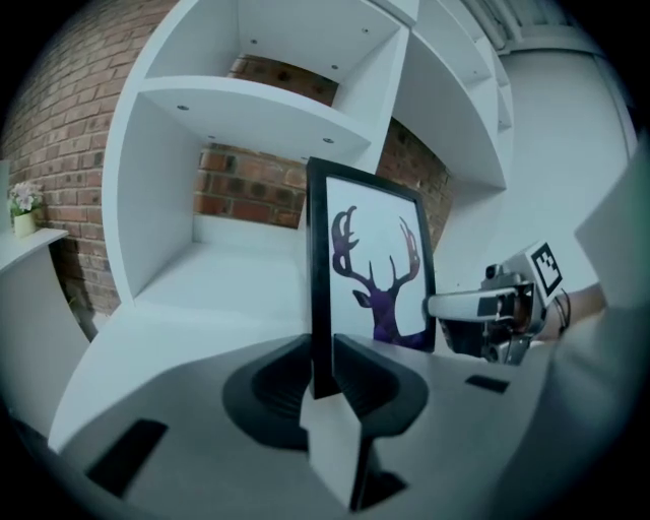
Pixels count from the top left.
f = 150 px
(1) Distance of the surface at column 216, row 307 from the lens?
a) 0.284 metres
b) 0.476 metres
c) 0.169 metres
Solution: c
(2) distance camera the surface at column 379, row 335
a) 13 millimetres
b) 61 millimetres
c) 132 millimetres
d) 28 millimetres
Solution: c
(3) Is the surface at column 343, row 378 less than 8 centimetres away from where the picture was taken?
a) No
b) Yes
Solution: a
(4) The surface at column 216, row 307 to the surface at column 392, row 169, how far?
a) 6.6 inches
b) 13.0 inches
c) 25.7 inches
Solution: c
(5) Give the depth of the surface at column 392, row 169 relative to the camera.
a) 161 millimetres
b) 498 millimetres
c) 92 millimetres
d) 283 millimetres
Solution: b
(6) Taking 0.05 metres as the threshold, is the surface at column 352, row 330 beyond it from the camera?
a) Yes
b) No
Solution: a
